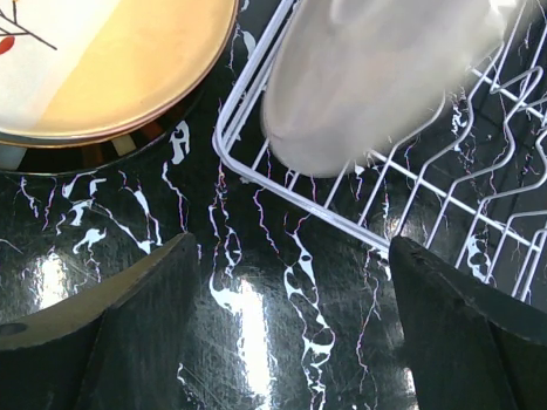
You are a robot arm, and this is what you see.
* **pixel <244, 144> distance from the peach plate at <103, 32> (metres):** 0.121
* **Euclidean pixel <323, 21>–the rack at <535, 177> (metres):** 0.302
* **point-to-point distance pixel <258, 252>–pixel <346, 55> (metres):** 0.183
